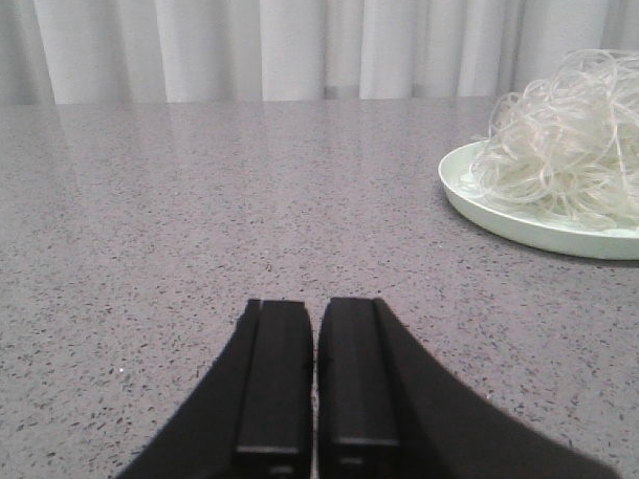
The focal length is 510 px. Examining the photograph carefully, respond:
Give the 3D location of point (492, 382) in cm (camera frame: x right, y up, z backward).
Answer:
(7.0, -5.8, -21.3)

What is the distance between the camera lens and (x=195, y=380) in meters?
0.218

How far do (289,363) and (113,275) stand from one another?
0.234 metres

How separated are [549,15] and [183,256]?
1.898 feet

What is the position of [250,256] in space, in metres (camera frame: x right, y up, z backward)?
(-0.041, -0.010, -0.310)

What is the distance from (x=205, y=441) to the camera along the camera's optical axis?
0.229ft

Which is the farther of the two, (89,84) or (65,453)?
(89,84)

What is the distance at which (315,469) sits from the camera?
14.0 cm

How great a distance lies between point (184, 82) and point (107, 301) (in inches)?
18.97

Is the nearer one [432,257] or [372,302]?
[372,302]

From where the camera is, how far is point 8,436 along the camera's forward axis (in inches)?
7.70

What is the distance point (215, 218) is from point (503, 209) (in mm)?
195

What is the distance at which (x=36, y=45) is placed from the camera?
68.3 cm

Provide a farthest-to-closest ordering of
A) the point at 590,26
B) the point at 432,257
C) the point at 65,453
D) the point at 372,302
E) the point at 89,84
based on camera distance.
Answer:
the point at 89,84 → the point at 590,26 → the point at 432,257 → the point at 65,453 → the point at 372,302

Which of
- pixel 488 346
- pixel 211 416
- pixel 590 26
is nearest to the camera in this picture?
pixel 211 416

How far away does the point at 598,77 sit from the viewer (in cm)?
35.6

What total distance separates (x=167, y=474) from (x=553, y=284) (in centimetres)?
25.4

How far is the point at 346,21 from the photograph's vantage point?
2.208 ft

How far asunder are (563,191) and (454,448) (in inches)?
11.43

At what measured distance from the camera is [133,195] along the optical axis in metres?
0.401

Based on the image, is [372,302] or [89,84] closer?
[372,302]

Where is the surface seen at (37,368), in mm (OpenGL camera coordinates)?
(-123, -56, -229)

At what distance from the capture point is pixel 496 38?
0.648 meters
